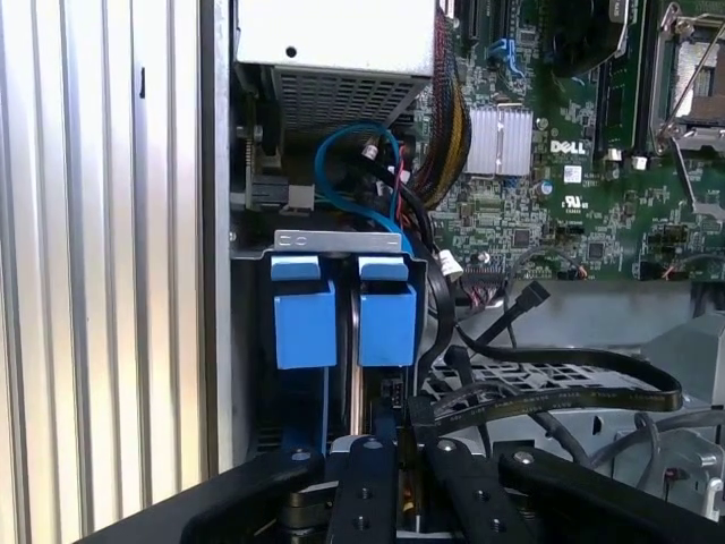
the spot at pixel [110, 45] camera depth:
0.28 m
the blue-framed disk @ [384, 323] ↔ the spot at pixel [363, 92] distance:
0.08 m
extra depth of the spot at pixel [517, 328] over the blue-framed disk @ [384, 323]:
0.17 m
